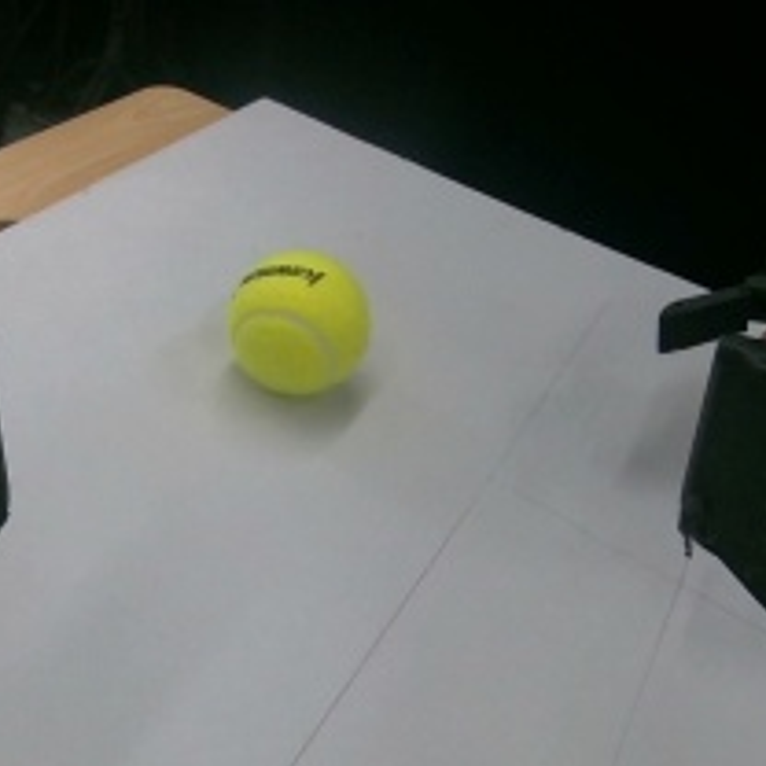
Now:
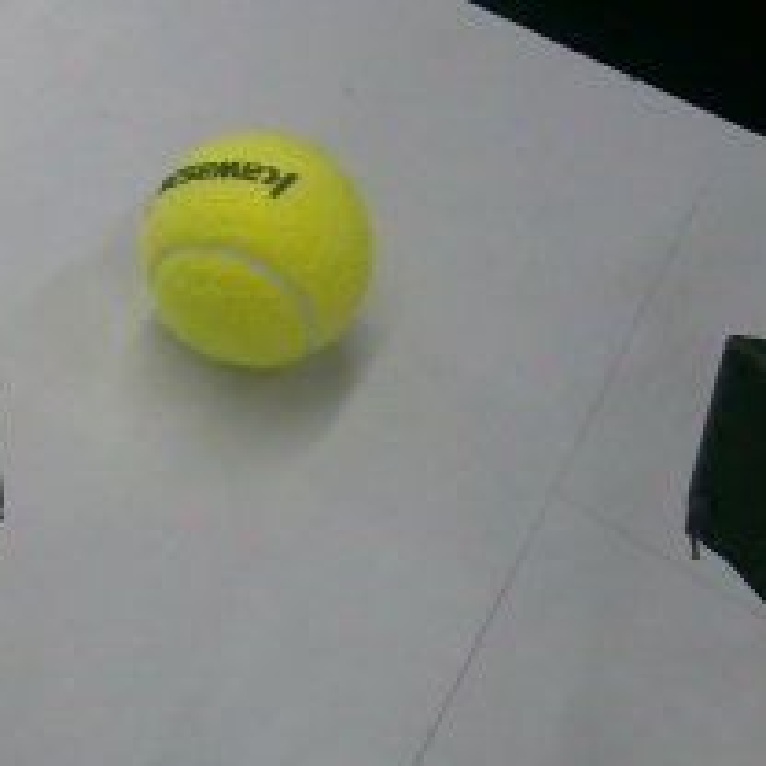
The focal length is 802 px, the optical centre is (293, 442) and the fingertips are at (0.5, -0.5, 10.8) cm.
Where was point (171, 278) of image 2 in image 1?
[247, 332]
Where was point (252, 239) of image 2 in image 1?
[297, 308]
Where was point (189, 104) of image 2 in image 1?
[254, 240]
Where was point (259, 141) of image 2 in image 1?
[303, 254]
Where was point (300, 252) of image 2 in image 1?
[325, 316]
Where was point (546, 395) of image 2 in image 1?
[490, 422]
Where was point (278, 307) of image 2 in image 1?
[312, 352]
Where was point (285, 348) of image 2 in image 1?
[315, 380]
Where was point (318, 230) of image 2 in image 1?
[337, 303]
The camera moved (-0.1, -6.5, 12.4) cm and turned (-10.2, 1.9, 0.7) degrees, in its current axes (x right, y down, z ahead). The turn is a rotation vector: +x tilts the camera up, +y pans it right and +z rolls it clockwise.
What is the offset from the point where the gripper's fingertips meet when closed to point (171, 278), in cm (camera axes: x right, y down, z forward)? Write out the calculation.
Match in image 1: (247, 332)
Lens distortion: small
Corrected for the turn = (247, 332) rotated by (10.2, -1.9, -0.7) degrees = (215, 182)
Disparity in y = 182 - 278 = -96 px
Pixels from centre = 182 - 442 = -260 px
Depth = (focal length · move down - pixels from centre · move ahead) / disparity = (802 · (-6.5) - (-260) · 12.4) / (-96) = (-5213 - (-3224)) / (-96) = -1989 / (-96) = 20.7 cm
Right of the camera = (x - centre x) · depth / focal length = (171 - 293) · 20.7 / 802 = -3.1 cm
Down from the camera = (y - centre y) · depth / focal length = (278 - 442) · 20.7 / 802 = -4.2 cm
Offset = (right, down, depth) - fingertips = (-3.1, -4.2, 20.7) - (0.5, -0.5, 10.8) = (-3.6, -3.7, 9.9) cm
Between the fingers? no
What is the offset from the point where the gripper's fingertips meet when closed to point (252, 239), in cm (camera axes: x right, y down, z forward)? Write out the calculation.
Match in image 1: (297, 308)
Lens distortion: small
Corrected for the turn = (297, 308) rotated by (10.2, -1.9, -0.7) degrees = (267, 155)
Disparity in y = 155 - 239 = -84 px
Pixels from centre = 155 - 442 = -287 px
Depth = (focal length · move down - pixels from centre · move ahead) / disparity = (802 · (-6.5) - (-287) · 12.4) / (-84) = (-5213 - (-3558.8)) / (-84) = -1654.2 / (-84) = 19.7 cm
Right of the camera = (x - centre x) · depth / focal length = (252 - 293) · 19.7 / 802 = -1.0 cm
Down from the camera = (y - centre y) · depth / focal length = (239 - 442) · 19.7 / 802 = -5.0 cm
Offset = (right, down, depth) - fingertips = (-1.0, -5.0, 19.7) - (0.5, -0.5, 10.8) = (-1.5, -4.5, 8.9) cm
Between the fingers? no
